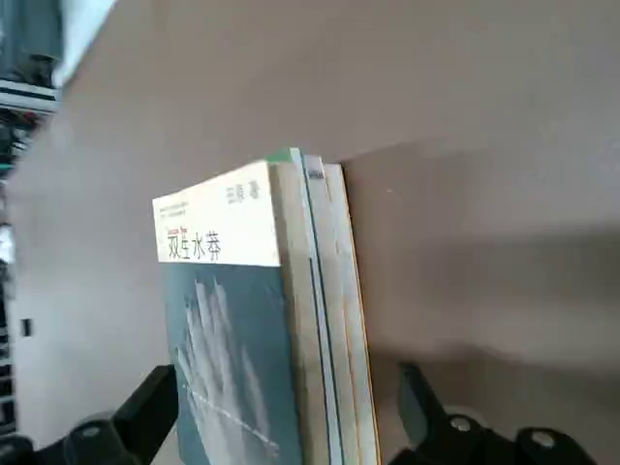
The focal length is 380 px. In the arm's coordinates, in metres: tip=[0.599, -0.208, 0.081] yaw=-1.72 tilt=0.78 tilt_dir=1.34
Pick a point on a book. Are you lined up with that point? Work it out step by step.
Book: at (237, 339)
Spot straight below the gripper: (391, 325)
Gap right in the image ≈ -0.065 m
Gap up in the image ≈ -0.009 m
Image right, in the arm's axes = (cos(yaw), sin(yaw)) = (cos(-1.72), sin(-1.72)) = (-0.149, -0.989)
Image up, in the arm's axes = (-sin(yaw), cos(yaw)) = (0.989, -0.149)
Move = gap right × image right + gap up × image up = -0.065 × (-0.149, -0.989) + (-0.009) × (0.989, -0.149) = (0.001, 0.066) m
New position = tip + move = (0.599, -0.208) + (0.001, 0.066) = (0.600, -0.142) m
Distance to move = √(0.001² + 0.066²) = 0.066 m
Lined up (within 0.02 m)? 0.066 ≥ 0.02, so no
